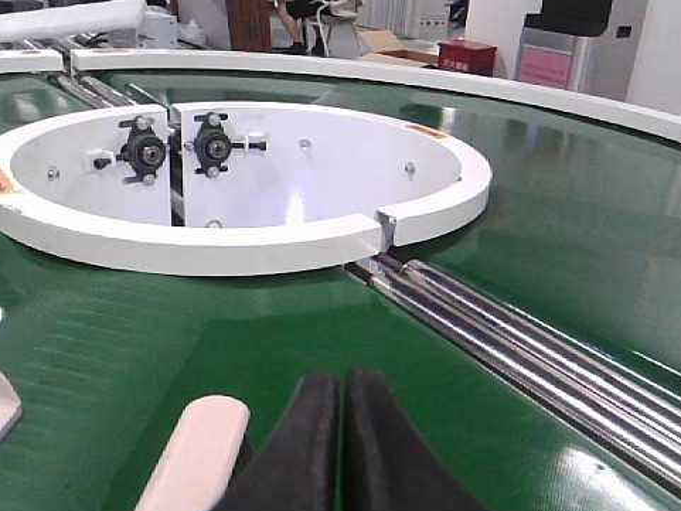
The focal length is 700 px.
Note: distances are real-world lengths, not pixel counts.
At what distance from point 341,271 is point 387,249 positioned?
62 millimetres

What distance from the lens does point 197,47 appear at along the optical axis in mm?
2160

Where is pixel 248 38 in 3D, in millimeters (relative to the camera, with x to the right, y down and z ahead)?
(-270, -637, 2061)

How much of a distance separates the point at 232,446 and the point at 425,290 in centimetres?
33.6

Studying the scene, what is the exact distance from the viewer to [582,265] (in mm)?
745

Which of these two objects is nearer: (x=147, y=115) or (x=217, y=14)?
(x=147, y=115)

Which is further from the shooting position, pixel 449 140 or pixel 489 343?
pixel 449 140

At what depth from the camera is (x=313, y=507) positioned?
0.256 ft

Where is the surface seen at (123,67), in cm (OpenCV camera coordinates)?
(-47.0, -41.0, 152.9)

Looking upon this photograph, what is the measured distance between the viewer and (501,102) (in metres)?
1.52

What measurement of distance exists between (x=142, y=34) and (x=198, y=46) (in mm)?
242

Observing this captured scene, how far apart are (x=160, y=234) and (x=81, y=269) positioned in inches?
3.15

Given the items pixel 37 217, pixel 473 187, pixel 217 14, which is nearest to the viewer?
pixel 37 217

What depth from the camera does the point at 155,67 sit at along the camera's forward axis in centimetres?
156.5

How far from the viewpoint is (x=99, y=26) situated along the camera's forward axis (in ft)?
6.08

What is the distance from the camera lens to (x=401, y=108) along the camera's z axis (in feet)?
4.66

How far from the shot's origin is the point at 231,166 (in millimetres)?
1162

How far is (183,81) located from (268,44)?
2.338 ft

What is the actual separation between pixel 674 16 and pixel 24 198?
340.9 cm

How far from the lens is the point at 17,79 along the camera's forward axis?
1387 millimetres

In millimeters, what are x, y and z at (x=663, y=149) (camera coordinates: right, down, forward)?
(567, -187, 1243)

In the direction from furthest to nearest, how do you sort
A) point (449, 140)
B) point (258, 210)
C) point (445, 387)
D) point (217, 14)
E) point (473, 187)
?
point (217, 14) → point (258, 210) → point (449, 140) → point (473, 187) → point (445, 387)

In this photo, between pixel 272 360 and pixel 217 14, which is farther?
pixel 217 14
